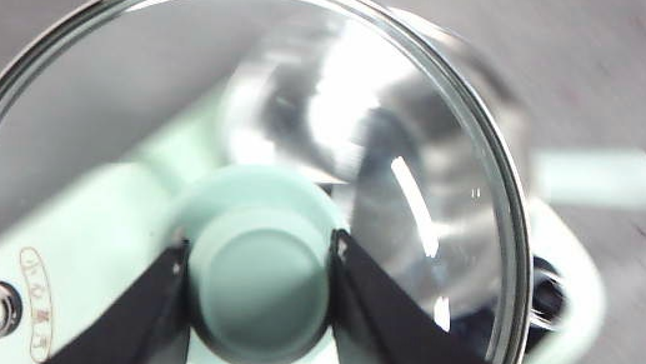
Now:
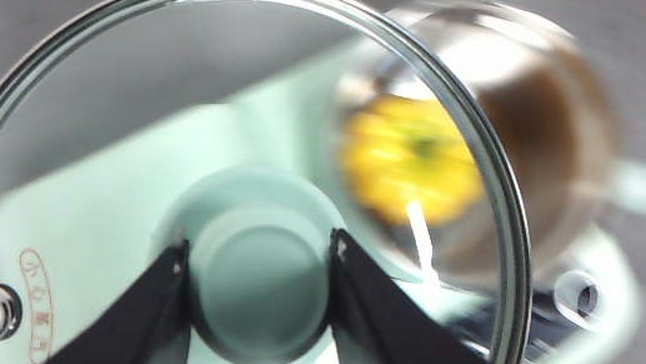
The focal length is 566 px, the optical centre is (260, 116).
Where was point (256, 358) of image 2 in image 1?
moved
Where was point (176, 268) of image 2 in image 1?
on the gripper
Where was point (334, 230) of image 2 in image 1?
on the gripper
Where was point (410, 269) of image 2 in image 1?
hidden
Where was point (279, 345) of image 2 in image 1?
moved
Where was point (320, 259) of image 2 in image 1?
moved
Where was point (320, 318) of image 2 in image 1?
on the gripper
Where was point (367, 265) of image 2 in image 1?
on the gripper
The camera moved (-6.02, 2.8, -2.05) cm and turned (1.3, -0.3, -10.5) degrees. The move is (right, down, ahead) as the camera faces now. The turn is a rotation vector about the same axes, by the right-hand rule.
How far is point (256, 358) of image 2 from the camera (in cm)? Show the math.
In image 1: it moved, so can't triangulate
Depth by eye ≈ 10.4 cm
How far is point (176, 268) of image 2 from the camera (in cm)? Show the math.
In image 1: it moves with the camera, so can't triangulate
Depth by eye ≈ 10.5 cm
